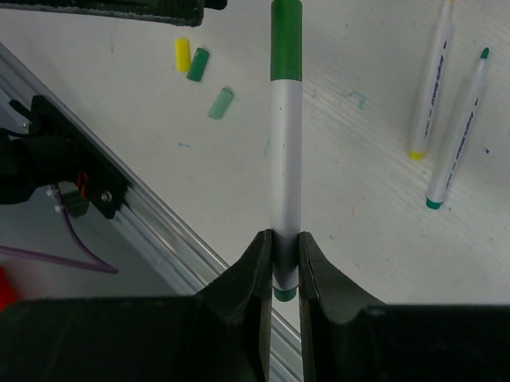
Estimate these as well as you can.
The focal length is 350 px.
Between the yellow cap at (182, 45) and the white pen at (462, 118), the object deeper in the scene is the yellow cap.
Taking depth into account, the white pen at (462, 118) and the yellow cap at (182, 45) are twenty-six centimetres apart.
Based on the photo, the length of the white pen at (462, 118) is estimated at eleven centimetres.
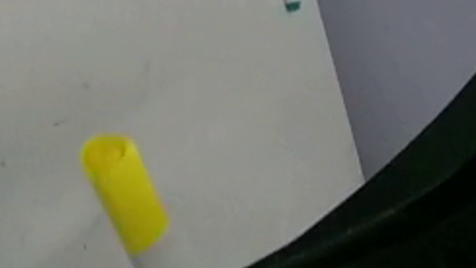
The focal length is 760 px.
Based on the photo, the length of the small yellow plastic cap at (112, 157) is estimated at three centimetres.
